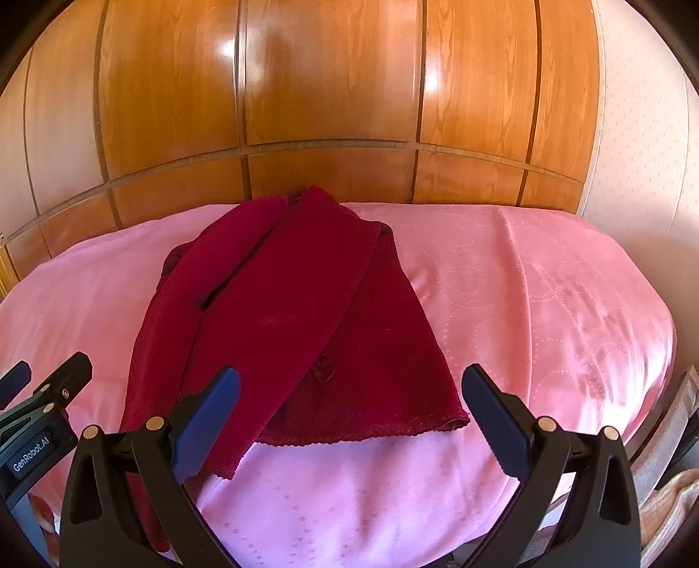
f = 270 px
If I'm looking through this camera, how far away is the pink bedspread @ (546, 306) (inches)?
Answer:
10.8
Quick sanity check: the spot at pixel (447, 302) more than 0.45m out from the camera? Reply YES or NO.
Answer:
NO.
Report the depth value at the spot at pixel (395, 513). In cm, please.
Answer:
12.9
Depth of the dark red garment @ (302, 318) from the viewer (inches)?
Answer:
9.2
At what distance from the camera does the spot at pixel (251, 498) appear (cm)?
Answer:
13.1
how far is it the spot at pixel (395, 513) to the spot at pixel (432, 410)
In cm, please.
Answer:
7.9
